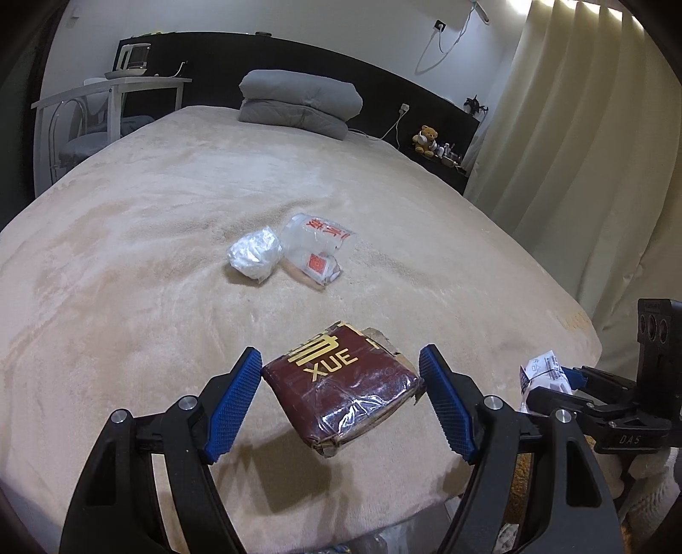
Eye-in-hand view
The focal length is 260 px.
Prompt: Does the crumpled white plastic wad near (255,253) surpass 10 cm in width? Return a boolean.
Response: False

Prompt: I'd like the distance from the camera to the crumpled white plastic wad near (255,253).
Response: The camera is 26.0 cm from the crumpled white plastic wad near (255,253).

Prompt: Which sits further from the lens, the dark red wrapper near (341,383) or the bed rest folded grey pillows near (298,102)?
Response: The bed rest folded grey pillows is more distant.

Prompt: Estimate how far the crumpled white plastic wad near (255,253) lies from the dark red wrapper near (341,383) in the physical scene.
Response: ~20.0 cm

